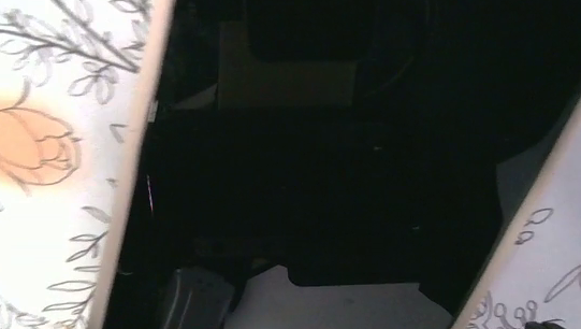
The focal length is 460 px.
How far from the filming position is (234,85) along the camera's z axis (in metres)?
0.089

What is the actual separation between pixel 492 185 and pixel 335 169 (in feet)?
0.111

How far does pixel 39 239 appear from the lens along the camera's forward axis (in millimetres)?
99

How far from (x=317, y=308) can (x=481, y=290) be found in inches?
1.53

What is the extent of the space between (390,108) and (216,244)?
0.153 feet

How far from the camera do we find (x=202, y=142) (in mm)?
92

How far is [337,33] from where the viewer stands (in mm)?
86

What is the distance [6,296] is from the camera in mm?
103

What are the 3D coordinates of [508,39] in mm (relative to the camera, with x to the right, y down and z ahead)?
(41, -23, 87)

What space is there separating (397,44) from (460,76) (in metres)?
0.014

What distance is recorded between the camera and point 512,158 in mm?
95

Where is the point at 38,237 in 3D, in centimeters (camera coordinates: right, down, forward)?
(-5.4, 1.6, 9.9)

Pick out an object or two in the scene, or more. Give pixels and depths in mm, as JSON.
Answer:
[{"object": "glossy black phone", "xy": [354, 142], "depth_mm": 93}]

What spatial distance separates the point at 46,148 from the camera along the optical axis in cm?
9.2

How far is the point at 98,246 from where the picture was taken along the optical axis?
100 mm
